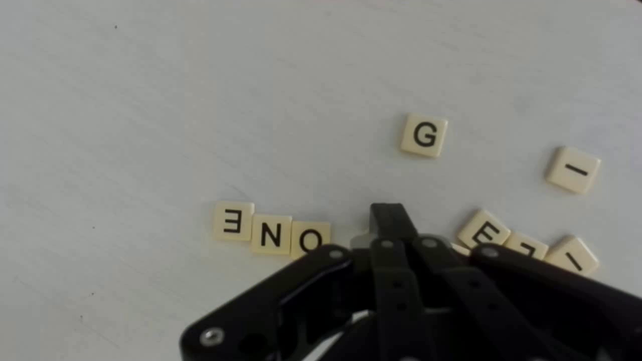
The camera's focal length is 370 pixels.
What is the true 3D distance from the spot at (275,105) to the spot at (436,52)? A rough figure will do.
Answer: 81 mm
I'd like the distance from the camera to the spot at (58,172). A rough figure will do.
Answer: 183 mm
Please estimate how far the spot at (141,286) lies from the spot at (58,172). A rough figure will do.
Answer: 70 mm
